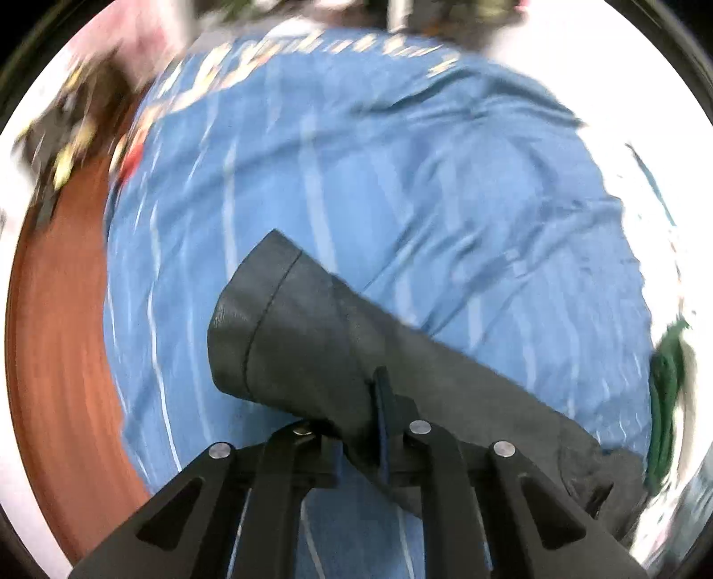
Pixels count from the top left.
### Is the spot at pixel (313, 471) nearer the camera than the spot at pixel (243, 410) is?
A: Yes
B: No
A

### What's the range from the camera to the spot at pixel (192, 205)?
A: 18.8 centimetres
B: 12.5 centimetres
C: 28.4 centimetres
A

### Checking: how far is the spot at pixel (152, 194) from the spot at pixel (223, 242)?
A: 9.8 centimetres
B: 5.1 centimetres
A

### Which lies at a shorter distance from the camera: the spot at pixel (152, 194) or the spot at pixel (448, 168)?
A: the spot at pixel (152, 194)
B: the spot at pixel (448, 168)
A

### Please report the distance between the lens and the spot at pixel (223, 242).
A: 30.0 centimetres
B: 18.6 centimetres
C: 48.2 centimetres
B

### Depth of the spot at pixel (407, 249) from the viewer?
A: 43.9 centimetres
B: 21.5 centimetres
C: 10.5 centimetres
B

